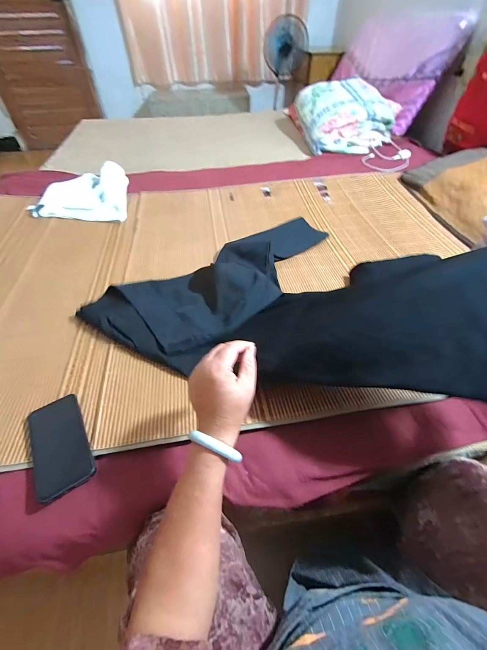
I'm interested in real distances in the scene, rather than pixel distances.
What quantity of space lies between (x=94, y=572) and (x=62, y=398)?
1.776 ft

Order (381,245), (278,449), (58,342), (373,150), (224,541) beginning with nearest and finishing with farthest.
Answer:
(224,541)
(278,449)
(58,342)
(381,245)
(373,150)

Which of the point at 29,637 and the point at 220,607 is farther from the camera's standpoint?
the point at 29,637

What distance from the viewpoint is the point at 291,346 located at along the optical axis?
18.35 inches

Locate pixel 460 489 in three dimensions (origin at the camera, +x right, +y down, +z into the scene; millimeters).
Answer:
(314, 238, 401)

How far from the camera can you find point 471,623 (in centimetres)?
22.5

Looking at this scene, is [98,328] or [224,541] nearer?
[224,541]

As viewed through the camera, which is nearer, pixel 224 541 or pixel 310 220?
pixel 224 541

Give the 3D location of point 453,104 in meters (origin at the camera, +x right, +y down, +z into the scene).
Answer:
(1.014, -1.063, 1.339)

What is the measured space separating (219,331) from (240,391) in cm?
24.6

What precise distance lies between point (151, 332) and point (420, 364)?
19.42 inches

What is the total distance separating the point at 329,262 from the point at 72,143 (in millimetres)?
1507

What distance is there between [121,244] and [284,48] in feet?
6.115

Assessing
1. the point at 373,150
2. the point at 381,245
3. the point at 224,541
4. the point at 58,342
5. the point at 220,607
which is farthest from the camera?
the point at 373,150

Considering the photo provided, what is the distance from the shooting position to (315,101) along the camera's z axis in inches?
54.27

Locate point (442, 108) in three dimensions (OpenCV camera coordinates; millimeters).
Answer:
(997, -1081, 1386)

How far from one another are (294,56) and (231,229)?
207.9 centimetres

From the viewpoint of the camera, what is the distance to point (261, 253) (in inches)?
30.64

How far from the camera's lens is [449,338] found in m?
0.378

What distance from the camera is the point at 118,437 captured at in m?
0.460

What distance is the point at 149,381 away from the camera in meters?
0.534

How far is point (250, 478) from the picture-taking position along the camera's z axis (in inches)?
17.01

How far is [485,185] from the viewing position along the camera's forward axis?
0.910 metres
